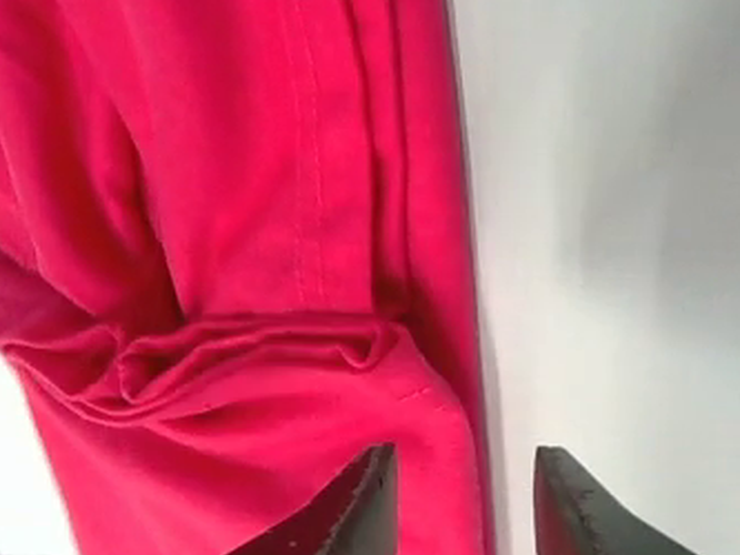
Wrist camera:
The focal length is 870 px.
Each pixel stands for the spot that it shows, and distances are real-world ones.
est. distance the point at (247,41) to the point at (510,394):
4.0 inches
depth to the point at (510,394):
8.1 inches
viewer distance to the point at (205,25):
7.6 inches
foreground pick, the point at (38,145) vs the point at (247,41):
The point at (247,41)
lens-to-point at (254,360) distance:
8.6 inches
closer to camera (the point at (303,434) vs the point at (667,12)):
The point at (667,12)
